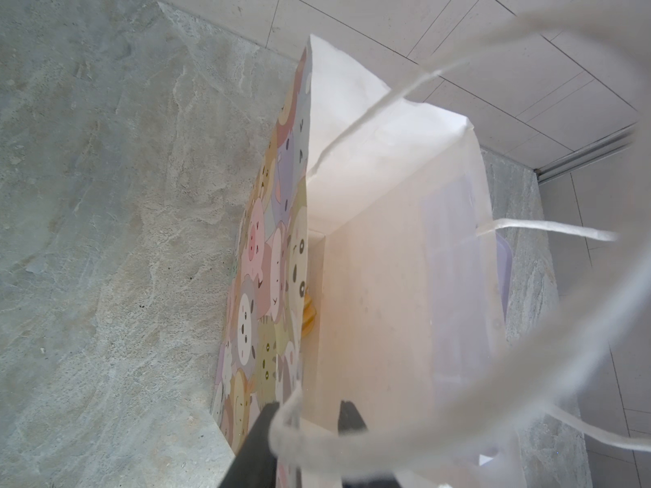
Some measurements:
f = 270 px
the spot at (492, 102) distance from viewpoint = 62.2 centimeters
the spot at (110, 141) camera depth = 31.7 centimeters
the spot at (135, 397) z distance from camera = 26.6 centimeters
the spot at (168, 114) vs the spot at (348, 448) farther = The spot at (168, 114)
